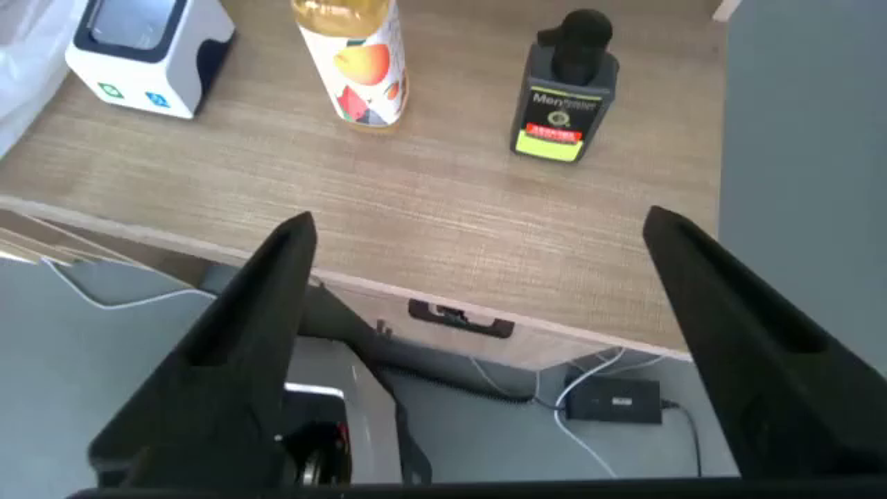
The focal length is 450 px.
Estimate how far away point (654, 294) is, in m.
0.365
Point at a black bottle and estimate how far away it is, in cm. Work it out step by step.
Pixel: (563, 90)
Edge pixels: (524, 75), (614, 94)
Apparent size = √((614 − 524)² + (94 − 75)²) = 92 px
Real size ≈ 6.2 cm
Depth = focal length × real size / apparent size = 450 × 6.2 / 92 = 30.3 cm
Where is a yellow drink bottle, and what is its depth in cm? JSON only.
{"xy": [355, 63], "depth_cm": 31.8}
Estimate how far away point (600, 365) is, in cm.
102.3
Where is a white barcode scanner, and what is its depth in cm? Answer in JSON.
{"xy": [136, 51], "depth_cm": 36.9}
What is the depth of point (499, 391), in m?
1.030
